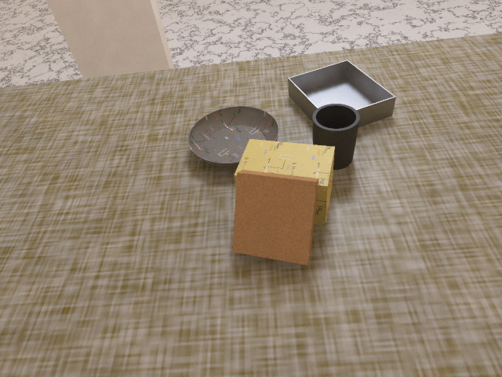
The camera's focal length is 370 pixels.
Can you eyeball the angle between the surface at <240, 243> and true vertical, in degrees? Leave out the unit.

35

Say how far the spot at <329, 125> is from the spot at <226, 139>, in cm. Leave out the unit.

16.2

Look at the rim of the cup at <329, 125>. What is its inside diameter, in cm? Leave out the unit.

5.1

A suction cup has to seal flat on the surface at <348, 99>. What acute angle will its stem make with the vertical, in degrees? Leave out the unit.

0

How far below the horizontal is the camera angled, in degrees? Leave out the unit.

46

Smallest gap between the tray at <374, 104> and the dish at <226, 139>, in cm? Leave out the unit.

6.1

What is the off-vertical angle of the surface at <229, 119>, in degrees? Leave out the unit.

51

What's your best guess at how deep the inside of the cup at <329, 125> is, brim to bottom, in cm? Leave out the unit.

6.2

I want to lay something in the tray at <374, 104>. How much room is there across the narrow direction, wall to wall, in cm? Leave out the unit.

11.1

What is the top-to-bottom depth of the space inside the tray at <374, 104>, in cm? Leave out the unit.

3.2

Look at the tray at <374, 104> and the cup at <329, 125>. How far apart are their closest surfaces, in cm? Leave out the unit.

1.4

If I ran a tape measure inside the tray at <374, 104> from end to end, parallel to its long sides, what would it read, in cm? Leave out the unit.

13.2

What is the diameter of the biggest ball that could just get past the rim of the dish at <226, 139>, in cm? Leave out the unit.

13.5

